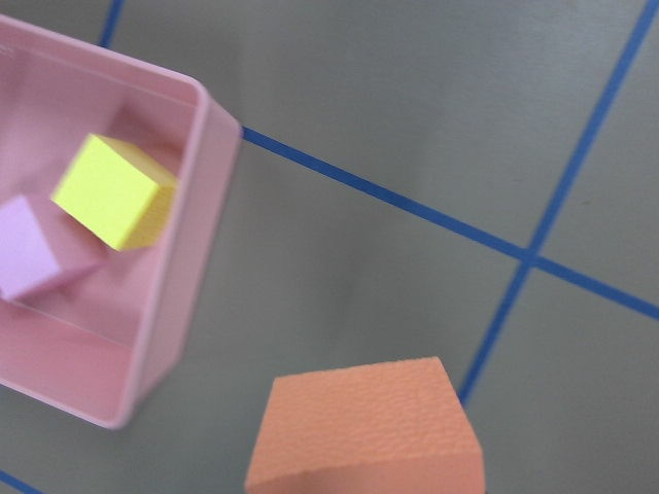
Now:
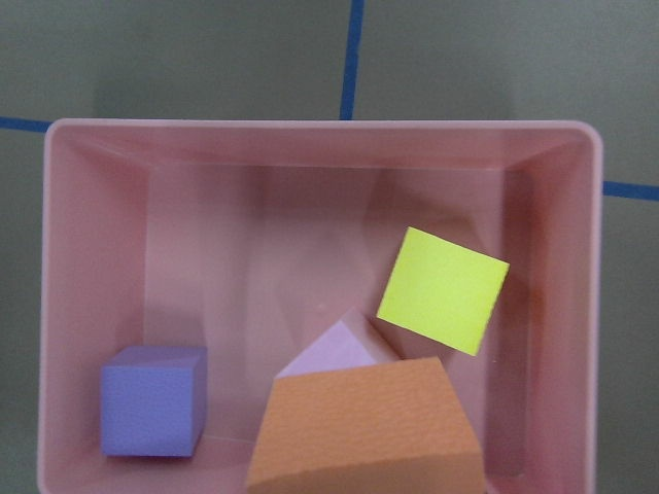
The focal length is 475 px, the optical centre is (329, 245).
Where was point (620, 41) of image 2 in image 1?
[278, 34]
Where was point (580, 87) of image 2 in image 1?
[237, 60]
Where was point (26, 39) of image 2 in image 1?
out of view
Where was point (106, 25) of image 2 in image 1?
out of view
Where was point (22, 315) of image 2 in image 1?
out of view
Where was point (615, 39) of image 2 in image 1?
[275, 30]
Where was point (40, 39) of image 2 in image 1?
out of view
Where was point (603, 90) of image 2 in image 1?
[253, 69]
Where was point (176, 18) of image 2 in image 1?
out of view
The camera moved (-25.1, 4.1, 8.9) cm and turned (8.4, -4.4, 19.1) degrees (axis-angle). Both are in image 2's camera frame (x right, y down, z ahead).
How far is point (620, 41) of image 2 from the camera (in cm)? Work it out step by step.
Match in image 1: (278, 34)
Lens distortion: small
Corrected for the turn = (278, 34) rotated by (-8.4, 4.4, -19.1) degrees = (264, 134)
Disparity in x = 264 − 620 = -356 px
Pixels from centre = 264 − 329 = -65 px
Depth = (focal length × move right − pixels from centre × move ahead) ÷ disparity = (475 × (-25.1) − (-65) × 8.9) ÷ (-356) = (-11922.5 − (-578.5)) ÷ (-356) = -11344 ÷ (-356) = 31.9 cm
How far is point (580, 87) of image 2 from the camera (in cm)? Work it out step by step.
Match in image 1: (237, 60)
Lens distortion: small
Corrected for the turn = (237, 60) rotated by (-8.4, 4.4, -19.1) degrees = (236, 169)
Disparity in x = 236 − 580 = -344 px
Pixels from centre = 236 − 329 = -93 px
Depth = (focal length × move right − pixels from centre × move ahead) ÷ disparity = (475 × (-25.1) − (-93) × 8.9) ÷ (-344) = (-11922.5 − (-827.7)) ÷ (-344) = -11094.8 ÷ (-344) = 32.3 cm
